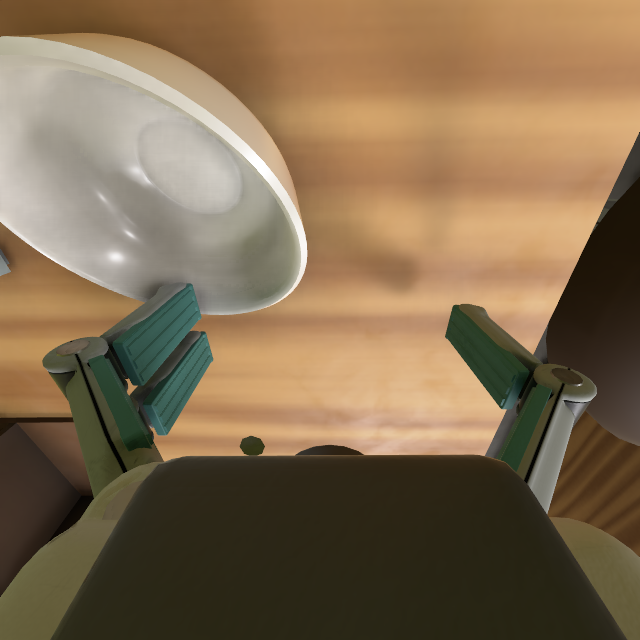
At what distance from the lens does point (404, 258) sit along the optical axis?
144 millimetres

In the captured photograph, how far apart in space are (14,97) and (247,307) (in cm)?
8.9

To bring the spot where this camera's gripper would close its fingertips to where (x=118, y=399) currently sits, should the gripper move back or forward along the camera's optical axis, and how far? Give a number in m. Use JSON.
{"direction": "back", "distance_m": 0.071}

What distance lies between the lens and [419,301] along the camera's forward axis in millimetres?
157

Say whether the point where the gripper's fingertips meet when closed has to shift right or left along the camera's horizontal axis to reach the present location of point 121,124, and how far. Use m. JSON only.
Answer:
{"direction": "left", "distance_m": 0.071}

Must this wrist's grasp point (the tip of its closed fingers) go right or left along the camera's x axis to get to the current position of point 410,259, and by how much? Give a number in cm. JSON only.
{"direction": "right", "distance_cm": 4.6}

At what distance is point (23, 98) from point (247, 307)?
0.09 meters

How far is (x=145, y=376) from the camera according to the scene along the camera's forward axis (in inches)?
3.56

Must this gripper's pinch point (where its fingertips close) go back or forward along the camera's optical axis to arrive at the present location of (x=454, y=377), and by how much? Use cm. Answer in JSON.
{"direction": "forward", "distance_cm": 5.4}

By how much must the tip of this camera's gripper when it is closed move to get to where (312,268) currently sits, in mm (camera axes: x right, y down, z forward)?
(-7, -29, 15)

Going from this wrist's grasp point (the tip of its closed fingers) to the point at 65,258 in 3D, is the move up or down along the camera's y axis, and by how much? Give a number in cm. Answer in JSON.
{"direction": "up", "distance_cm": 2.5}

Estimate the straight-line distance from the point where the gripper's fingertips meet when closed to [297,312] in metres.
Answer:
0.03

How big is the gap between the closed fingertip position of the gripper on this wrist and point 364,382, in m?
0.08

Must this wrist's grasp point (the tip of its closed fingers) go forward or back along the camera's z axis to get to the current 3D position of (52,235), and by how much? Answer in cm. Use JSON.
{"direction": "back", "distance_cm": 3.4}

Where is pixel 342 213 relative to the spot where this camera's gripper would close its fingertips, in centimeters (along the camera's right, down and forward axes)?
(0.9, -5.4, 0.0)

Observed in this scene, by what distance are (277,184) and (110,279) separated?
9.5 centimetres

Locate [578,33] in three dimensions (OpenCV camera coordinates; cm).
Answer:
(9.7, -10.7, 10.0)

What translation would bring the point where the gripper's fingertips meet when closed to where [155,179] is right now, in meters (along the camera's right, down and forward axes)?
(-0.072, -0.060, -0.020)

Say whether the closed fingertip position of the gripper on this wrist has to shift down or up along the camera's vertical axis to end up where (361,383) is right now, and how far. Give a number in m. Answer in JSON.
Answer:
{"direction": "down", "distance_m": 0.044}

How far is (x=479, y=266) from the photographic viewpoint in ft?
0.48
